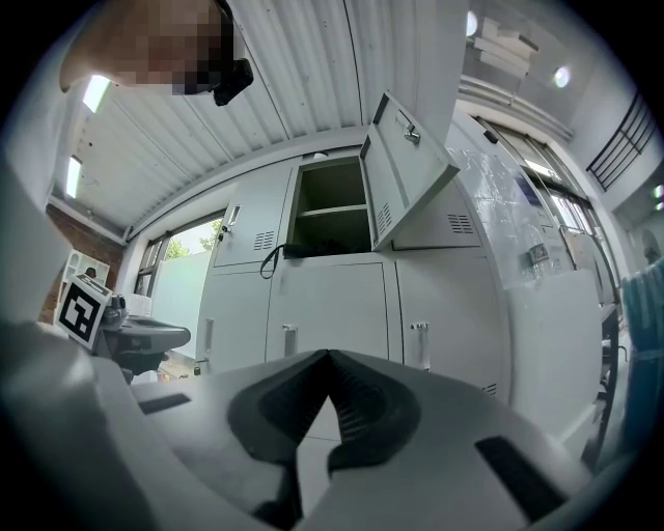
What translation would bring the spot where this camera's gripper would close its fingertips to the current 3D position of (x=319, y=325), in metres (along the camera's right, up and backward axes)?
(-0.023, -0.078, -0.237)

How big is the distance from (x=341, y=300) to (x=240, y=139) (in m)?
1.83

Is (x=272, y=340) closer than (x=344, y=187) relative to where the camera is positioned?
Yes

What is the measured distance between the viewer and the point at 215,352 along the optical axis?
14.41 inches

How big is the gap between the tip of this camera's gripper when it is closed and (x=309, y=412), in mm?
49

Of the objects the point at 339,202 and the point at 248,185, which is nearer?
the point at 248,185

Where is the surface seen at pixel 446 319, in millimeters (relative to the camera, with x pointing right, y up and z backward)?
(249, -114, -288)

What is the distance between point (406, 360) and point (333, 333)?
6.52 inches

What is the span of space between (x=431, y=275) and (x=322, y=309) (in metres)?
0.27

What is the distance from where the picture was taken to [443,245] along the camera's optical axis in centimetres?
34.6

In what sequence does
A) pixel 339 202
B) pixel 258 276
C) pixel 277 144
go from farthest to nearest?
1. pixel 277 144
2. pixel 339 202
3. pixel 258 276

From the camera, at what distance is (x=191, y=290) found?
141.1 cm

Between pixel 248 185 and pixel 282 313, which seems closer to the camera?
pixel 282 313

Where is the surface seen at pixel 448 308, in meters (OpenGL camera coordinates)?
(0.257, -0.090, -0.294)

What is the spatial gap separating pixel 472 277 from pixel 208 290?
0.77 metres

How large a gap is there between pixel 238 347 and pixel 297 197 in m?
0.51

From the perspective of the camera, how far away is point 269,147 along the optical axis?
128.0cm

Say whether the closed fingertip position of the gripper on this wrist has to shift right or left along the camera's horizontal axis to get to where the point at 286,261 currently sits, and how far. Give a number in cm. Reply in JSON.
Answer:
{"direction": "left", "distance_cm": 11.7}

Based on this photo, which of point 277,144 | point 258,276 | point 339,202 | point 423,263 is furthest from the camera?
point 277,144

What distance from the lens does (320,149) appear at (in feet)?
4.07

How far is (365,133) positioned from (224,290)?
5.152 ft

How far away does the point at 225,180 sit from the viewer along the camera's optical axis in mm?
1402

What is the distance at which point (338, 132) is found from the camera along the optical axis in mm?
1178

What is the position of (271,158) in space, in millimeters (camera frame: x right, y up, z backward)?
(-584, 1051, -1267)

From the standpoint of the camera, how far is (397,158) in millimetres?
294

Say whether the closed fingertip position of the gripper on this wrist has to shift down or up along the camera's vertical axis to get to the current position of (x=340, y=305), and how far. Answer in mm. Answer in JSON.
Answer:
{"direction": "down", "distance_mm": 33}

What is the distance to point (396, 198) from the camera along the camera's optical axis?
0.29 m
